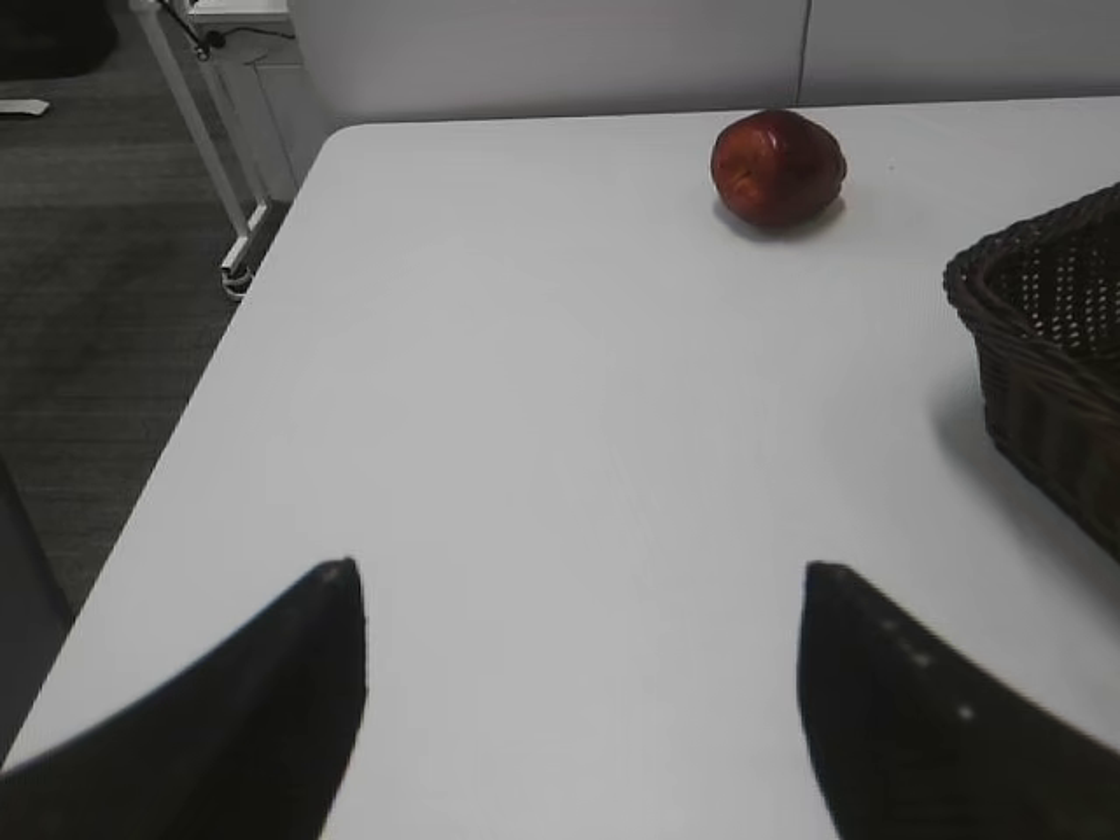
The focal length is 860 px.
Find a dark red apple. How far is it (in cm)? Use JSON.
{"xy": [777, 170], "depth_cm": 53.2}
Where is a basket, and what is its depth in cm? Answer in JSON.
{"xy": [1050, 349], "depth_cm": 35.4}
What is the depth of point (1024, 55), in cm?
65.6
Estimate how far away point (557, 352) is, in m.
0.512
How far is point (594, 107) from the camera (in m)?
0.704
